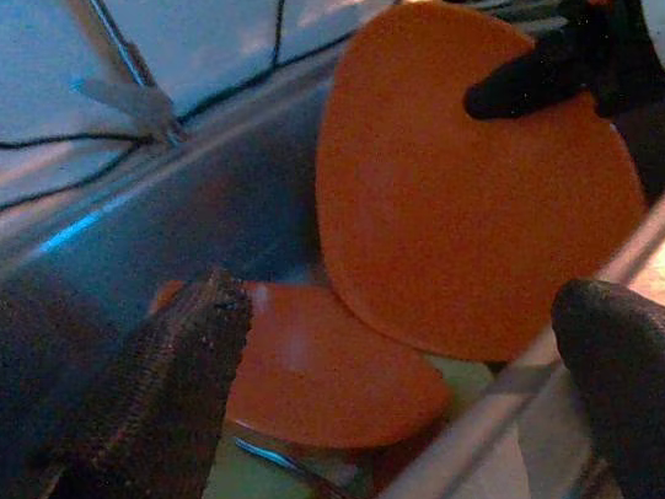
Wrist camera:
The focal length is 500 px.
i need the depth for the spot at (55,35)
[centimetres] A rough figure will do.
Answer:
44 centimetres
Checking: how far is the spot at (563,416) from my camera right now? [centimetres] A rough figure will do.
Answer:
9 centimetres
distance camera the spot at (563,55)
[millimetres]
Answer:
224 millimetres
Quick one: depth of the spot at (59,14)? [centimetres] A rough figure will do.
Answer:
43 centimetres
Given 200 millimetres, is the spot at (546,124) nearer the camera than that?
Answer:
no
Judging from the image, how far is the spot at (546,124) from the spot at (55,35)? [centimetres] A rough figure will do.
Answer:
41 centimetres
